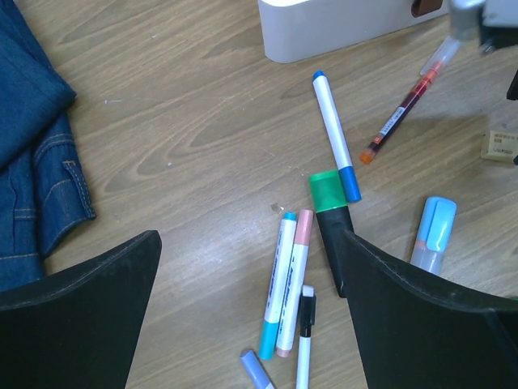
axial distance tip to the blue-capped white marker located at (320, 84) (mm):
181
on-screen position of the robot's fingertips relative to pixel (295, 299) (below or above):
above
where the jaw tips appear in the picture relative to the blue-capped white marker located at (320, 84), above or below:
below
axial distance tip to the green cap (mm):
98
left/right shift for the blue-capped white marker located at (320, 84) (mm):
right 61
